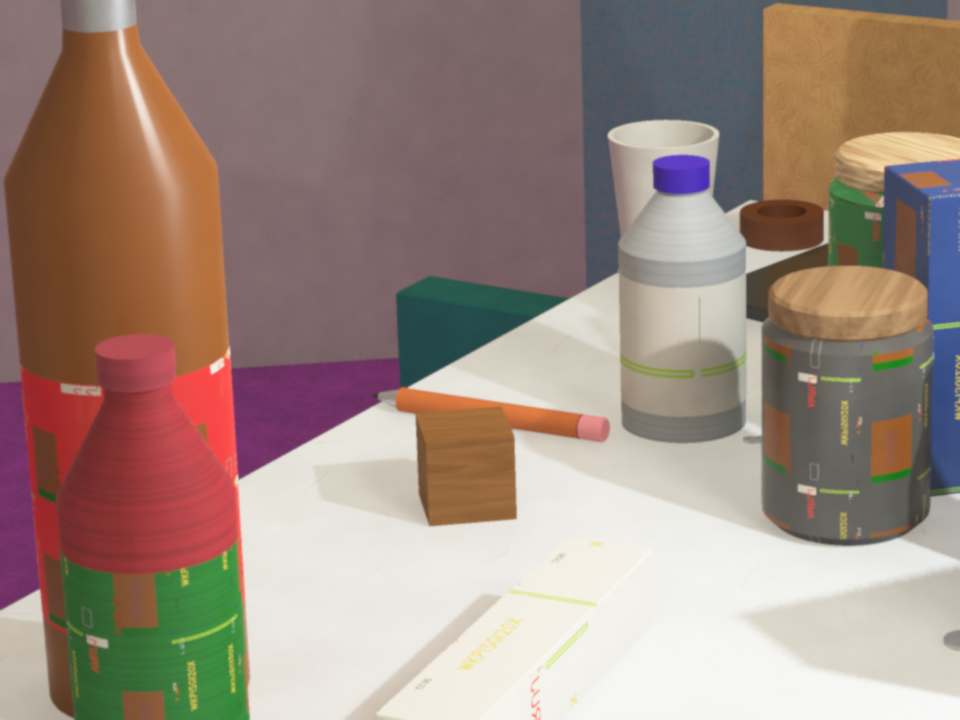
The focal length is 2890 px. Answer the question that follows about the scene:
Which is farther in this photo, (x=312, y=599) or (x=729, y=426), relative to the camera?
(x=729, y=426)

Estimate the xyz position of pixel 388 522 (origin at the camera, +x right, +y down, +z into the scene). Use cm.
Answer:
(-4.5, 8.1, 143.6)

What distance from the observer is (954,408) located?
1.432 m

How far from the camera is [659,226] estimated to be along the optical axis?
1.503m

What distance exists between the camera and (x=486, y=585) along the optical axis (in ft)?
4.460

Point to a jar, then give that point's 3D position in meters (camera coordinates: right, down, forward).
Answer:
(847,405), at (0.173, 0.021, 1.360)

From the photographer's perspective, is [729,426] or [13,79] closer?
[729,426]

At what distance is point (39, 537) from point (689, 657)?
29.0 cm

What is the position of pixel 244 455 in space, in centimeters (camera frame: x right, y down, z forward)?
(-32.1, 13.0, 394.1)

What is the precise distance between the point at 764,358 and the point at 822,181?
1.979 feet

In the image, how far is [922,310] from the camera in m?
1.368

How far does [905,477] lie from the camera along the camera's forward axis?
4.529 ft

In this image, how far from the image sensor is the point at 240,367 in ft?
14.056

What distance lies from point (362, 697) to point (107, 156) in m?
0.265

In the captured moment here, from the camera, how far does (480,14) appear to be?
4.147 m

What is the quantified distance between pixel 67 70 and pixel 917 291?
1.437 feet

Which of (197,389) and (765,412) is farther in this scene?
(765,412)

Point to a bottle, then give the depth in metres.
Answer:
(682, 311), 1.502 metres

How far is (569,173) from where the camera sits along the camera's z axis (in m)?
4.237
